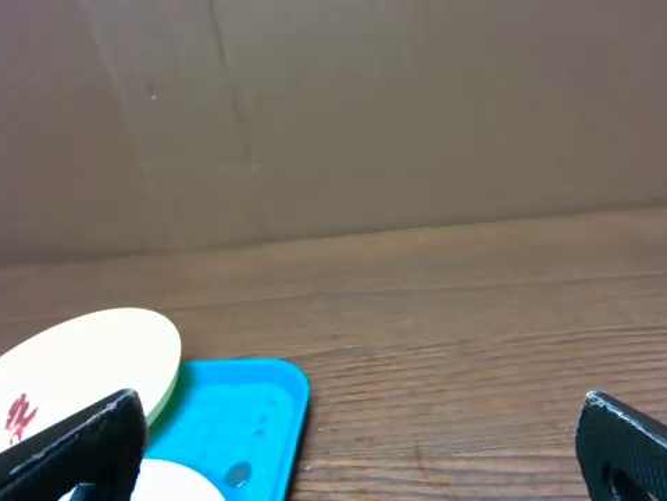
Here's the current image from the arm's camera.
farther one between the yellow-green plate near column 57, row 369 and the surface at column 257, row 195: The surface at column 257, row 195.
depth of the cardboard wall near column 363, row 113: 564mm.
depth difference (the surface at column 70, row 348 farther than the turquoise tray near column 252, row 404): 70mm.
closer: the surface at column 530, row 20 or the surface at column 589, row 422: The surface at column 589, row 422.
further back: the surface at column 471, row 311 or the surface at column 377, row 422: The surface at column 471, row 311.
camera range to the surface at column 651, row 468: 69mm.
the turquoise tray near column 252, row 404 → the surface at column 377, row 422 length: 103mm.
